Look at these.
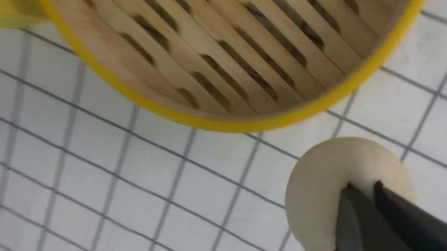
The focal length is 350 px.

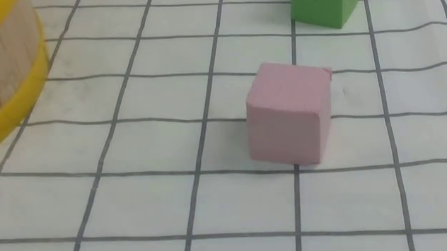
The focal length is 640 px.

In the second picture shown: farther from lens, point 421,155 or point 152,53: point 152,53
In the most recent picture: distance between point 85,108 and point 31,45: 45 mm
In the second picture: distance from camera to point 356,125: 324 mm
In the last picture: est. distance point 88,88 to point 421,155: 188 mm
